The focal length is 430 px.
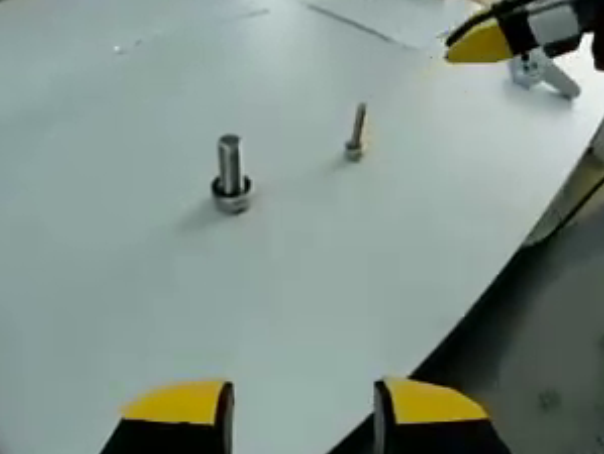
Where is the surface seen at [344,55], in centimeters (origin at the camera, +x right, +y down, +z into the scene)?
(6.4, -25.4, 59.8)

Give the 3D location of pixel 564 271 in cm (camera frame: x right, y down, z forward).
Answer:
(22.8, 4.2, 32.1)

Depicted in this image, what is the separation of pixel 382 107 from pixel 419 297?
26.9 centimetres

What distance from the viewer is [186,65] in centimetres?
54.5

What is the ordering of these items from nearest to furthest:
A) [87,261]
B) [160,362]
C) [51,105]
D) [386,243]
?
[160,362]
[87,261]
[386,243]
[51,105]

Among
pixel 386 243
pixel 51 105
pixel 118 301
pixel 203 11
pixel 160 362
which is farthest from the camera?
pixel 203 11

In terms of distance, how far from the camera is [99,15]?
678mm

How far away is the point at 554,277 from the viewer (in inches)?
12.94

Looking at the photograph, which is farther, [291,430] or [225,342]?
[225,342]

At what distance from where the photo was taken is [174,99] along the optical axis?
482mm

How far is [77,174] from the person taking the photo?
1.264ft

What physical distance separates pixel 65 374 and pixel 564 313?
14.87 inches

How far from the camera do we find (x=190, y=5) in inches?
28.06

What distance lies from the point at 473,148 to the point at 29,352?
1.592 ft

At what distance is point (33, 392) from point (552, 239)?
1.500ft

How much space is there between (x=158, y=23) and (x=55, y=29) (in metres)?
0.211

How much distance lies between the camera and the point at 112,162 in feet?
1.316

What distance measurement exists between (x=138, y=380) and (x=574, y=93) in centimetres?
72.5

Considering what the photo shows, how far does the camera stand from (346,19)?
0.703 m

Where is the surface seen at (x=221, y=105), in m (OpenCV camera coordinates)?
(-0.094, -0.141, 0.480)

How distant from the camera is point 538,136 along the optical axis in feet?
1.644

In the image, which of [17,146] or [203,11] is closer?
[17,146]

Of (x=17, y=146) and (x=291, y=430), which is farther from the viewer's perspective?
(x=17, y=146)
